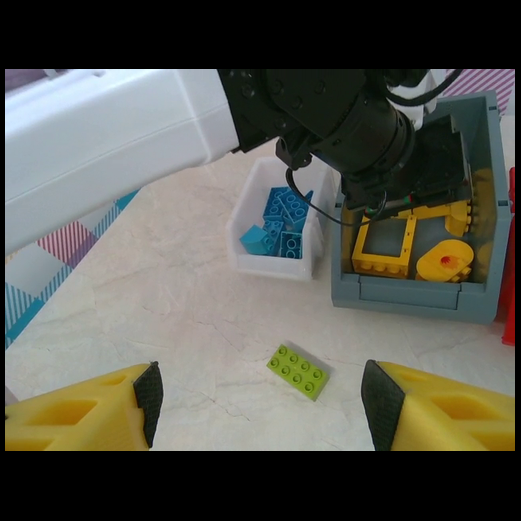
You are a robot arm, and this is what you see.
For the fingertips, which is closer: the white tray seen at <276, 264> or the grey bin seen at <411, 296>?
grey bin
